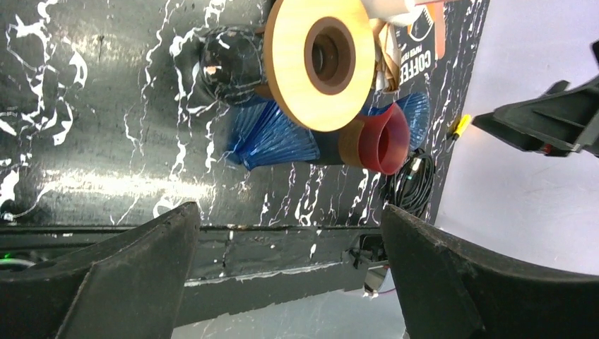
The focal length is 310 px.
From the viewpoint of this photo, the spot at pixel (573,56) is 0.682 m away.
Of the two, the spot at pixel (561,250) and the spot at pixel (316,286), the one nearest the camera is the spot at pixel (316,286).
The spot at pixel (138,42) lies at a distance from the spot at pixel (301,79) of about 0.165 m.
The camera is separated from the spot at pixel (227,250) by 0.394 m.
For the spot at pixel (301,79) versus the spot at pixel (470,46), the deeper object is the spot at pixel (470,46).
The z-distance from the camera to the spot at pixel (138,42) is 0.279 m.
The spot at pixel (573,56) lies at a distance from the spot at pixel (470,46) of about 0.208 m.
